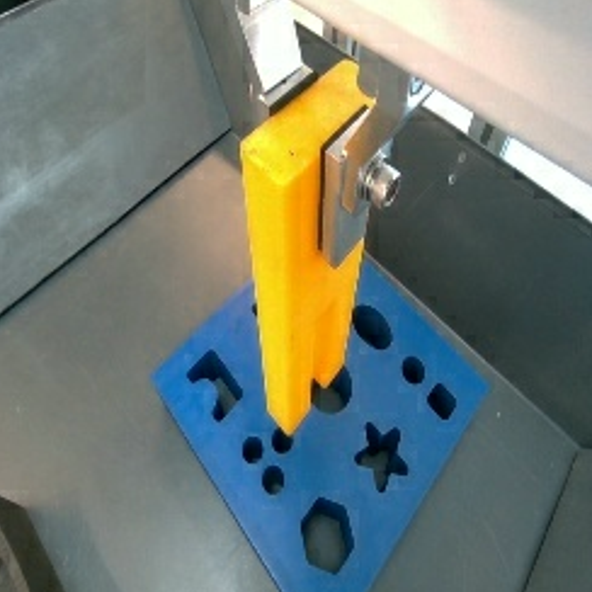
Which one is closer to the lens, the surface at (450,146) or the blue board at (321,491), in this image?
The blue board at (321,491).

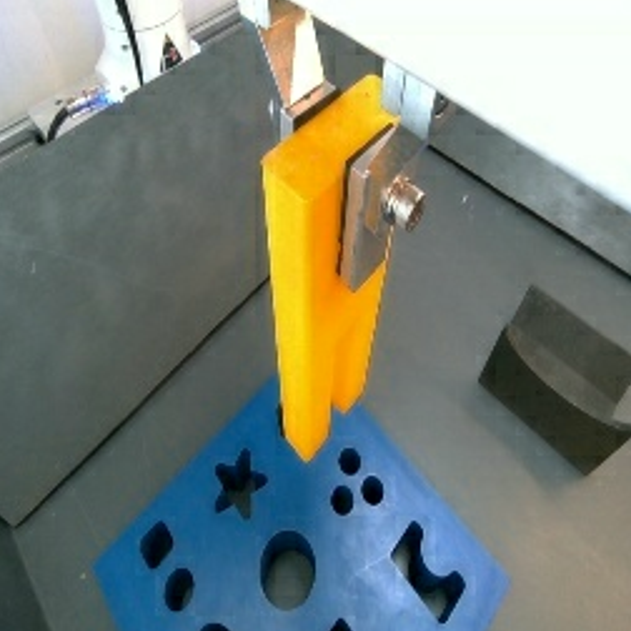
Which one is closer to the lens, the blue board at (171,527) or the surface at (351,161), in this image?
The surface at (351,161).

